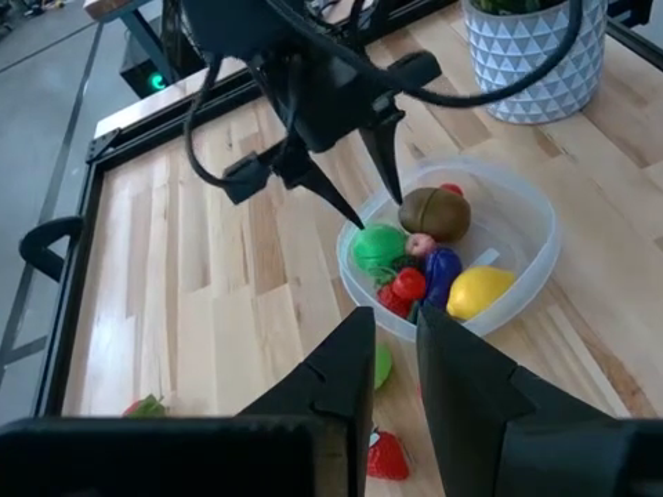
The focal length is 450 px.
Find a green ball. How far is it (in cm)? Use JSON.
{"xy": [379, 242], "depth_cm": 38.0}
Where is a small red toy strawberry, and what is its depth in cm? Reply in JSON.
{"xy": [388, 464], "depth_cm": 31.0}
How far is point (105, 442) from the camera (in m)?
0.035
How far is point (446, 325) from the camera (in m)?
0.094
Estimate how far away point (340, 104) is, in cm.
31.4
